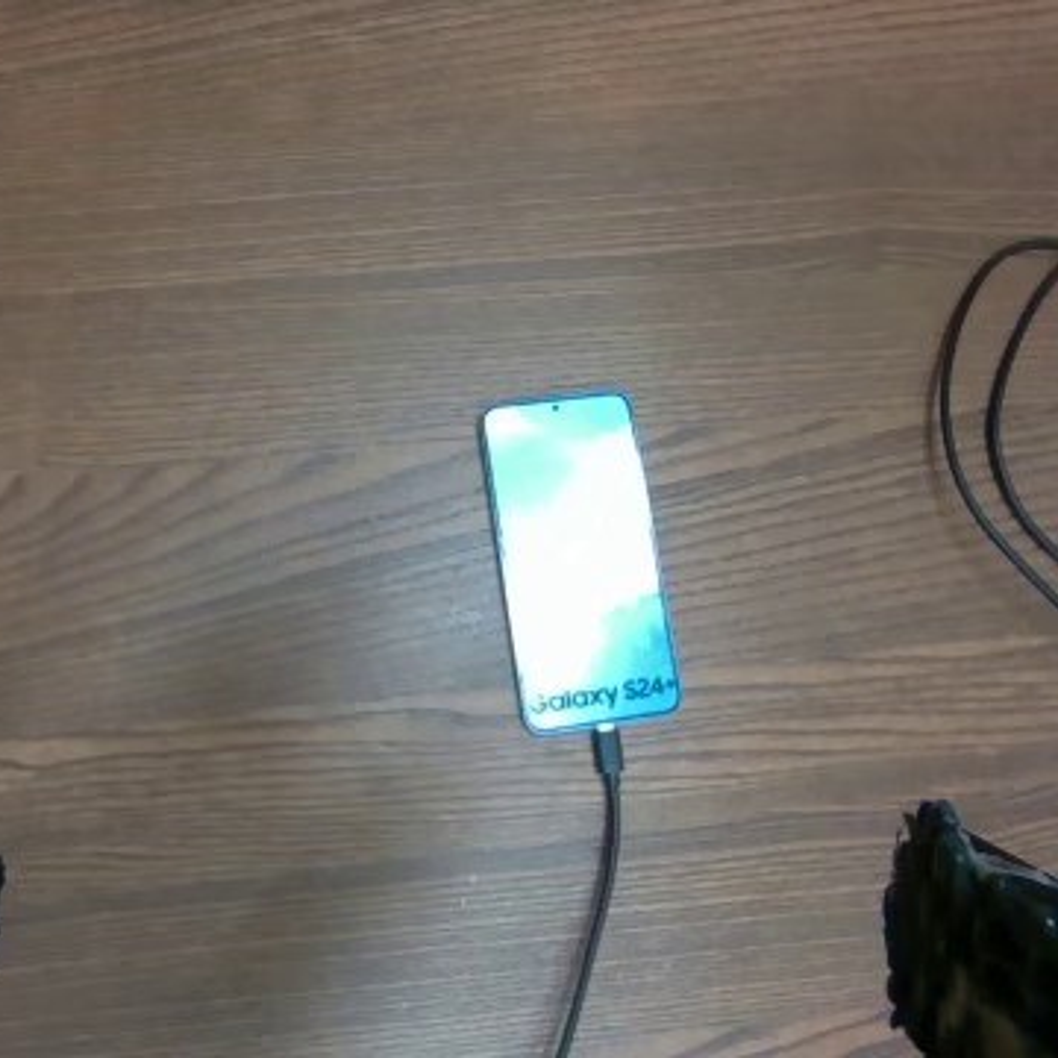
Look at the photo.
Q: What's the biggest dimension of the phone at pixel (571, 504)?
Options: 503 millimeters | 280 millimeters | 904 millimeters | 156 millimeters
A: 156 millimeters
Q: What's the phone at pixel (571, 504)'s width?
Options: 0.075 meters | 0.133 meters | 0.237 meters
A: 0.075 meters
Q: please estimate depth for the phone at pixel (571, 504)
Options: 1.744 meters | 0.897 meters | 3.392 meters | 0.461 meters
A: 0.461 meters
